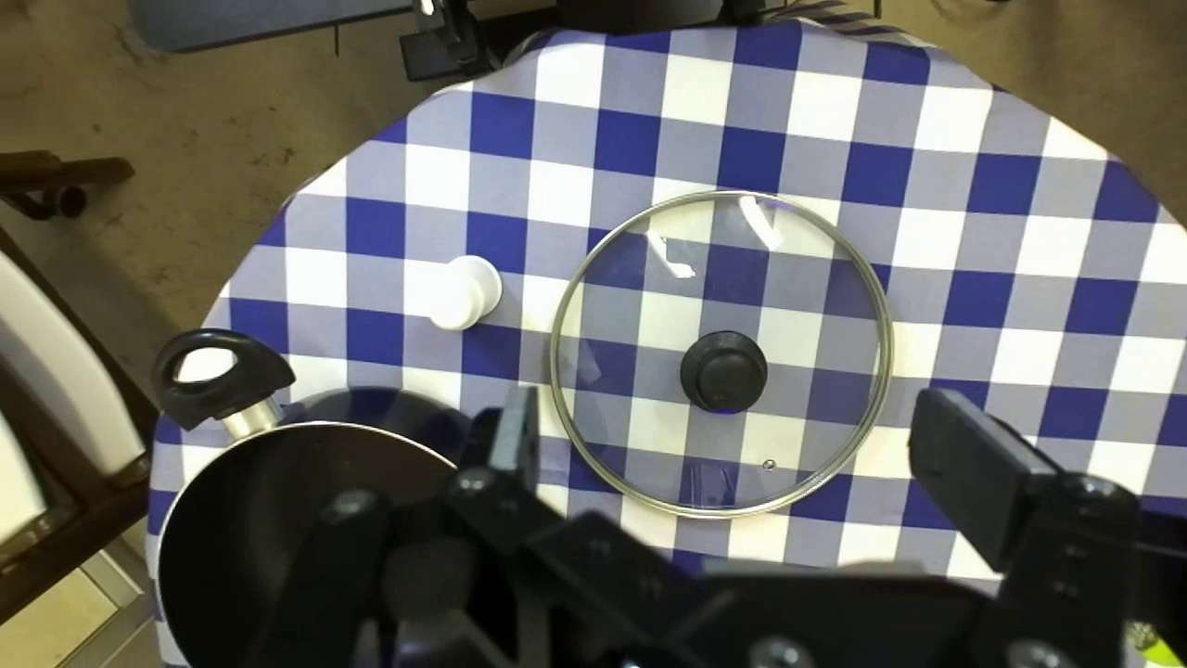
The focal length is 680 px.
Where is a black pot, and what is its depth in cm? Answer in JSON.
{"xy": [368, 457], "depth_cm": 53.5}
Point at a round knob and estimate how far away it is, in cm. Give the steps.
Location: (723, 365)
Edges: (681, 372), (767, 372)
Size in pixels = 767 − 681 = 86 px
Physical size ≈ 5.8 cm
Depth = focal length × physical size / size in pixels = 680 × 5.8 / 86 = 45.9 cm
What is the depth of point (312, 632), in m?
0.08
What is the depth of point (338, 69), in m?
1.23
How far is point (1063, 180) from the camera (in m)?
0.46
